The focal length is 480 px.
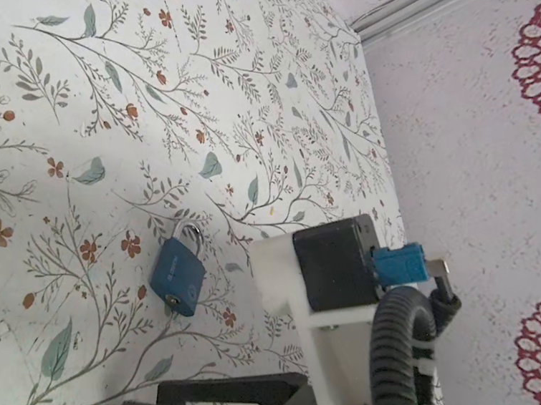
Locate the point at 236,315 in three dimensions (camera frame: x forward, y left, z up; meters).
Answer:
(0.376, 0.030, -0.081)

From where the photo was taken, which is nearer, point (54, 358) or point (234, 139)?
point (54, 358)

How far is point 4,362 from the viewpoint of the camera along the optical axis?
0.675 ft

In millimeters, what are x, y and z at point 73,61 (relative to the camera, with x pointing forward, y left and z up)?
(295, 130, 88)

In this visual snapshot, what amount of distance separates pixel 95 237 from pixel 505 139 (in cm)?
67.4

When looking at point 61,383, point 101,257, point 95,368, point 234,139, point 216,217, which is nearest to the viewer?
point 61,383

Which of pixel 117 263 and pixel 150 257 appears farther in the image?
pixel 150 257

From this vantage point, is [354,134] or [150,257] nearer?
[150,257]

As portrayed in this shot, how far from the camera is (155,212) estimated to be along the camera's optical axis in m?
0.327

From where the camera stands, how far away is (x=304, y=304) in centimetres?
19.7

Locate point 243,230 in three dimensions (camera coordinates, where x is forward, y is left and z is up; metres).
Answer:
(0.417, 0.027, -0.023)

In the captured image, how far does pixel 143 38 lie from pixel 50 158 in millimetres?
149

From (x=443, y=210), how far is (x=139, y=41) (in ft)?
1.918

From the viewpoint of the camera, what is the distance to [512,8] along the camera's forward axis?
82.2 centimetres

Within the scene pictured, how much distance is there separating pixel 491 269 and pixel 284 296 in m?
0.640

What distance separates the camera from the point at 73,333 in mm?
244

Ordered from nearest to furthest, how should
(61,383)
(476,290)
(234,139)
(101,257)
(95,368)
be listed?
1. (61,383)
2. (95,368)
3. (101,257)
4. (234,139)
5. (476,290)

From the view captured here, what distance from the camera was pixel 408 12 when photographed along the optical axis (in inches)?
34.61

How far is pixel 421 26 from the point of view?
0.888 metres

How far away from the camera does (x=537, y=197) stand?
764mm

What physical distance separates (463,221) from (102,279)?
0.641 m

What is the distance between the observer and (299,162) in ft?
1.792

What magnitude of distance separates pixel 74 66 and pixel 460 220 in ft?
2.128
